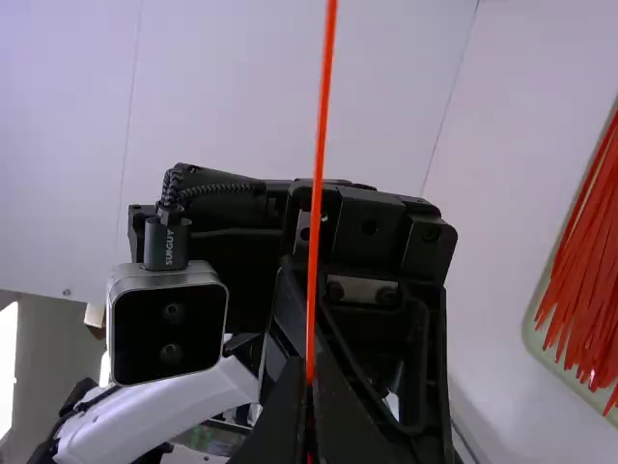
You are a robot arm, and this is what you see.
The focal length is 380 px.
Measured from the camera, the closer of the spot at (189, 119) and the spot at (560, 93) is the spot at (560, 93).
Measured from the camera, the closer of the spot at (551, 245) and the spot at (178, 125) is the spot at (551, 245).
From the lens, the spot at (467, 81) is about 27.7 inches away.
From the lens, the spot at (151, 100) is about 27.4 inches away.
